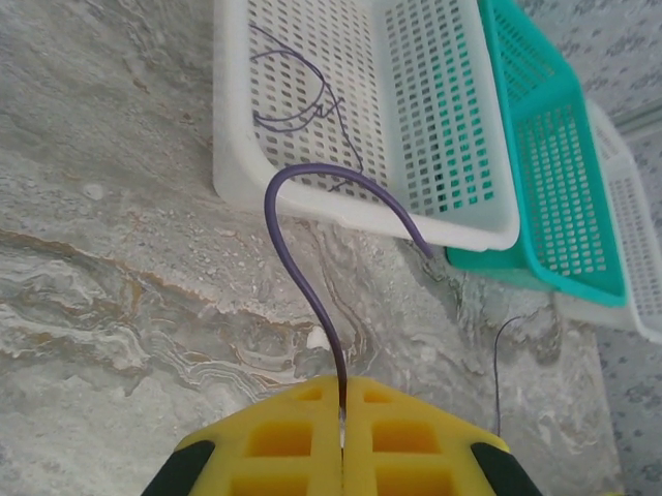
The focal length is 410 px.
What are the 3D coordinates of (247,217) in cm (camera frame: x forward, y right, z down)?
(29.5, -6.4, -2.3)

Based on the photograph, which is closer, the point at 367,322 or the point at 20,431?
the point at 20,431

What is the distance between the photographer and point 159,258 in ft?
0.813

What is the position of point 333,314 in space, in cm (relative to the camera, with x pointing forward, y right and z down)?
(32.5, -0.2, 5.3)

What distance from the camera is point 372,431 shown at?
0.069 meters

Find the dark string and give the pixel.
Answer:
(278, 238)

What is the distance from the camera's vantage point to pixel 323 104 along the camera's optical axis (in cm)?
36.7

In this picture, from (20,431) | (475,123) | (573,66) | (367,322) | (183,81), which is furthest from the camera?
(573,66)

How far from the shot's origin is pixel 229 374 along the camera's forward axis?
0.258 m

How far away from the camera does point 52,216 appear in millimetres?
216

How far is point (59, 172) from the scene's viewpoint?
223 millimetres

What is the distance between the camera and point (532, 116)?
0.618 m

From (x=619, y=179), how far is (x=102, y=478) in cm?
87.2

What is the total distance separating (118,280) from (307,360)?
14.0cm

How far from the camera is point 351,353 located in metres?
0.327

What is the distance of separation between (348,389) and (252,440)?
0.023 meters

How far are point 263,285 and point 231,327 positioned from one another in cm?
3.8

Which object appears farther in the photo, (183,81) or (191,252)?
(183,81)
